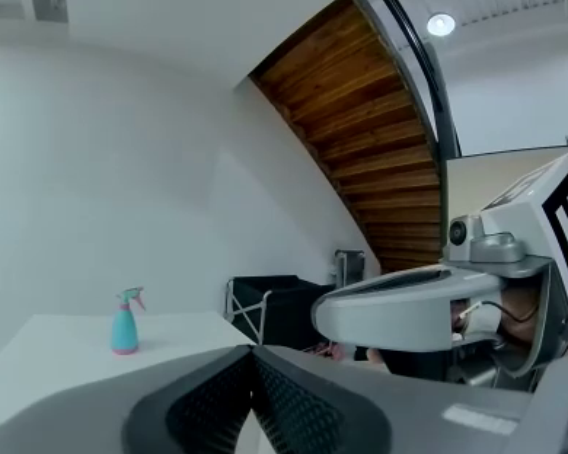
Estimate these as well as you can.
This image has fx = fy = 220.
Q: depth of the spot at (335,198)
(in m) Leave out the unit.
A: 2.75
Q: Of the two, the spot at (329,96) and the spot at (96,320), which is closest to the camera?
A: spot at (96,320)
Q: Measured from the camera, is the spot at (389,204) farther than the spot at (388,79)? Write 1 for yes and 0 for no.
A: 1
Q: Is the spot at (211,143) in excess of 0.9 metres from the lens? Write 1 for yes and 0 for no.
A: 1
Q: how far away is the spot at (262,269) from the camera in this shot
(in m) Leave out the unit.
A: 2.00
